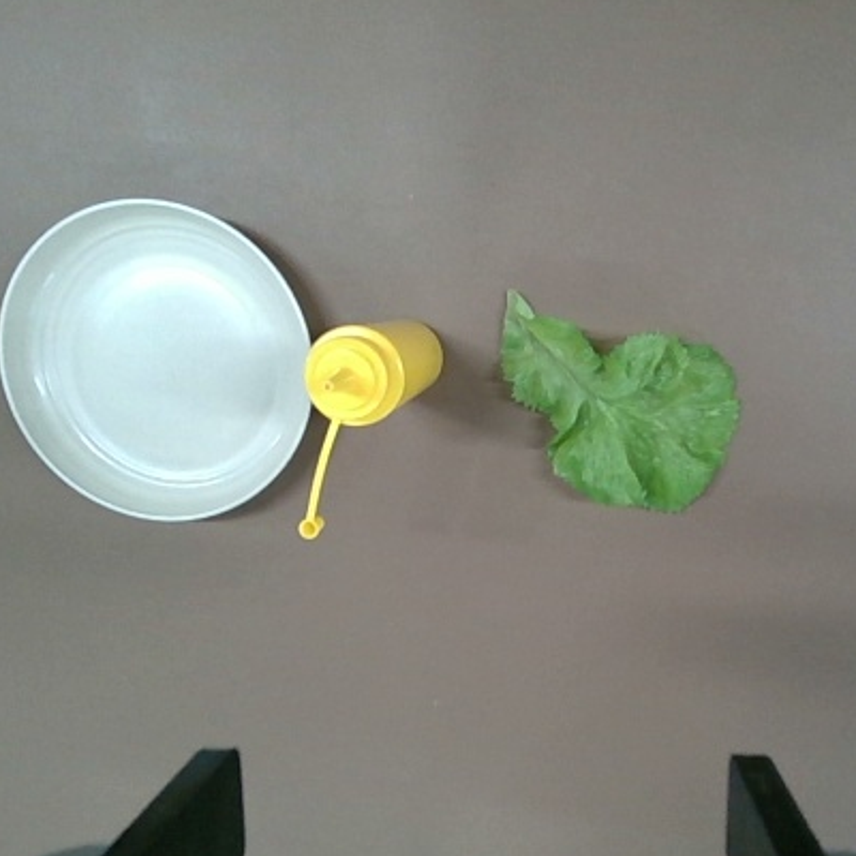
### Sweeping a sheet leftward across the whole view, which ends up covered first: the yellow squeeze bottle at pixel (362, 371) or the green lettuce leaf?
The green lettuce leaf.

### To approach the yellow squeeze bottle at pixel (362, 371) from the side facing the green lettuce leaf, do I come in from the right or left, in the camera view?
Right.

